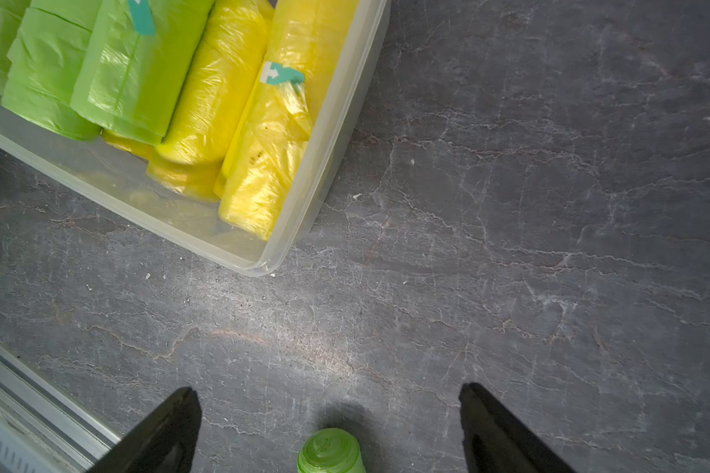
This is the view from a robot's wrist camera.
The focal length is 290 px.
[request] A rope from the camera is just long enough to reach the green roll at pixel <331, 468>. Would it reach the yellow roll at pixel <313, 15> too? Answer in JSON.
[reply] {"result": "yes"}
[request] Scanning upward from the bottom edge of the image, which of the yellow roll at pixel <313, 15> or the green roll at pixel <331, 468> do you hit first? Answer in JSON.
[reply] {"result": "the green roll"}
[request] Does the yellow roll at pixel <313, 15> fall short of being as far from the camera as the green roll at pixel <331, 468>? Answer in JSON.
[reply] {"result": "yes"}
